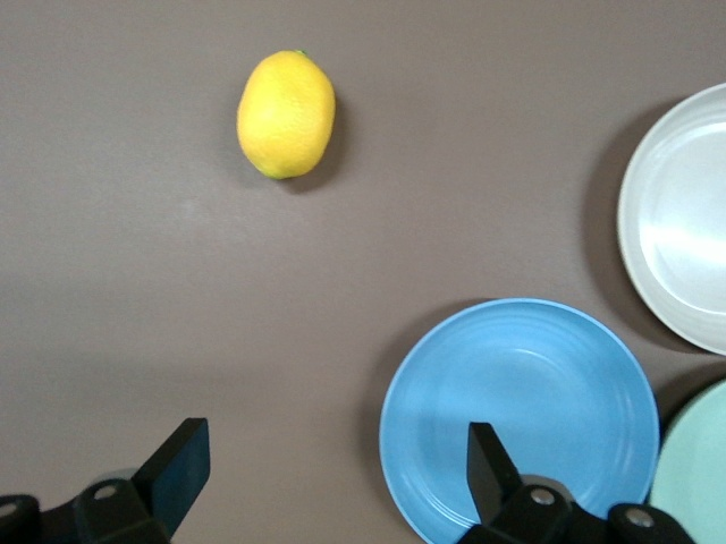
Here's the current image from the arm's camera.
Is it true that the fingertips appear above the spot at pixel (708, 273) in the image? No.
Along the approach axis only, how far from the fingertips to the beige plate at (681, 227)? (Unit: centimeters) 16.5 centimeters.
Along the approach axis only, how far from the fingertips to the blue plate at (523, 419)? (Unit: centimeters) 15.8 centimeters.
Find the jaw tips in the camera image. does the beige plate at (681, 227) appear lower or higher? Higher.
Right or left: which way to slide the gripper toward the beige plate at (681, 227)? Right.
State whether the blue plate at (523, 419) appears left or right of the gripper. Right.
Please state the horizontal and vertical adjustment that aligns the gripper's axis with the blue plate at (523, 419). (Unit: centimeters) Right 12.7 centimeters, down 5.9 centimeters.
